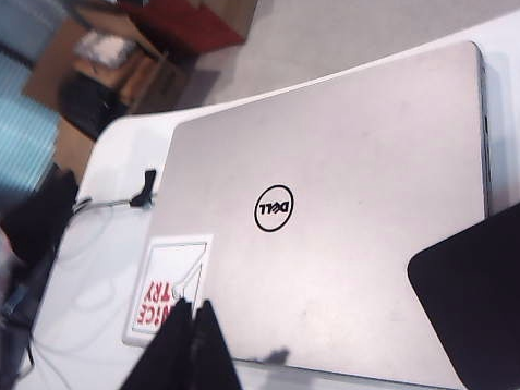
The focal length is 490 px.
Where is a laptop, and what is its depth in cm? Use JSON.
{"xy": [317, 184], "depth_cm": 38.5}
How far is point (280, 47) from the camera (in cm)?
166.8
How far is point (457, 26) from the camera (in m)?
1.23
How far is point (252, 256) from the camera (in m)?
0.40
